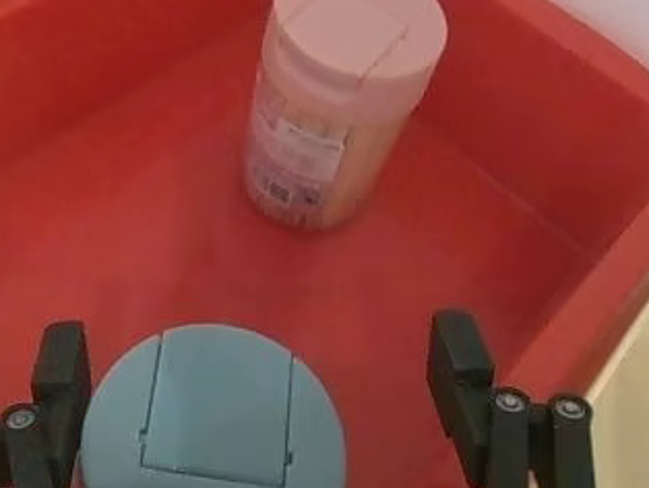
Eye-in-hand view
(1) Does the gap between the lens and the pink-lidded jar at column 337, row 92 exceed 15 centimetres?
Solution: yes
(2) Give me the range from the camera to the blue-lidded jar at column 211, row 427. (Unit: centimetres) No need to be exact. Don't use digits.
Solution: fifteen centimetres
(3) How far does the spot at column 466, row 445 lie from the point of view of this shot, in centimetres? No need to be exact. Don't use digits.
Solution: sixteen centimetres
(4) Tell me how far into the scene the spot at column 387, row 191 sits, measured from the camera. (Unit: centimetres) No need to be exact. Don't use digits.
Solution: twenty-nine centimetres
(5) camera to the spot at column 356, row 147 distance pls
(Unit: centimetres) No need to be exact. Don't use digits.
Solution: twenty-four centimetres
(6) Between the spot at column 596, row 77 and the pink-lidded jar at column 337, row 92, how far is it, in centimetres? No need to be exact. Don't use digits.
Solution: nine centimetres
